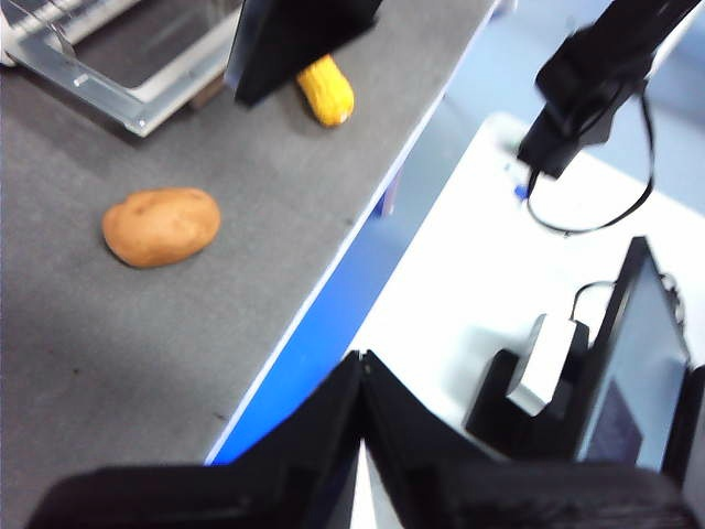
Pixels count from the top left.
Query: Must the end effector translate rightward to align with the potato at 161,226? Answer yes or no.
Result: no
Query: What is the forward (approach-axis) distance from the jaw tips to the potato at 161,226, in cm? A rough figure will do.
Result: approx. 30 cm
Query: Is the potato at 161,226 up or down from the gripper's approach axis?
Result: down
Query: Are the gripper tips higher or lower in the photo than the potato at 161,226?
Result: lower
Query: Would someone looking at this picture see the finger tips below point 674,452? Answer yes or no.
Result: no
